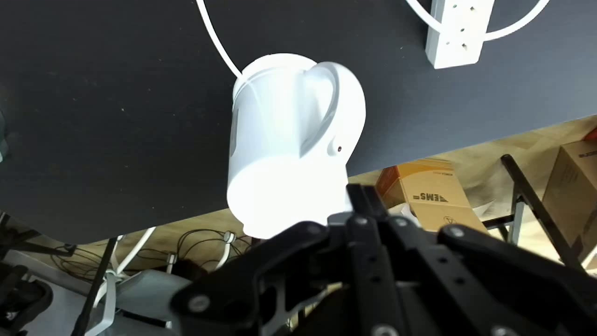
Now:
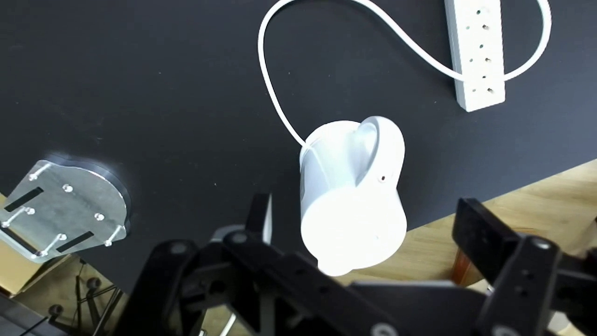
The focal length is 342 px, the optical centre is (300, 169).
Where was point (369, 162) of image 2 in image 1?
[321, 127]
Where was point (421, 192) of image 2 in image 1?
[365, 142]
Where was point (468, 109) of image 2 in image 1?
[436, 65]
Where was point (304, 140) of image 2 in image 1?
[240, 70]
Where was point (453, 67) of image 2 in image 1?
[432, 9]
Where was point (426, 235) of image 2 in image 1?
hidden
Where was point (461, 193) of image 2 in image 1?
[404, 147]
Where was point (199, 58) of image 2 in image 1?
out of view
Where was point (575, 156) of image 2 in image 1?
[519, 124]
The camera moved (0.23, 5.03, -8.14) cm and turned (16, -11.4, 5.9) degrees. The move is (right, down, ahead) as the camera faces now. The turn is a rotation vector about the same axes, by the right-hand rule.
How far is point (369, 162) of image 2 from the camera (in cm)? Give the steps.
In image 1: (321, 127)
Lens distortion: small
Without the rotation = (321, 127) rotated by (-16, 11.4, -5.9) degrees = (392, 218)
Disparity in y = 218 − 162 = 56 px
Pixels from centre = 218 − 169 = 49 px
Depth = (focal length × move down − pixels from centre × move ahead) ÷ disparity = (342 × 5.03 − 49 × (-8.14)) ÷ 56 = (1720.26 − (-398.86)) ÷ 56 = 2119.12 ÷ 56 = 37.8 cm
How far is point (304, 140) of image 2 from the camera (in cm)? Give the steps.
In image 1: (240, 70)
Lens distortion: small
Without the rotation = (240, 70) rotated by (-16, 11.4, -5.9) degrees = (305, 172)
Disparity in y = 172 − 140 = 32 px
Pixels from centre = 172 − 169 = 3 px
Depth = (focal length × move down − pixels from centre × move ahead) ÷ disparity = (342 × 5.03 − 3 × (-8.14)) ÷ 32 = (1720.26 − (-24.42)) ÷ 32 = 1744.68 ÷ 32 = 54.5 cm
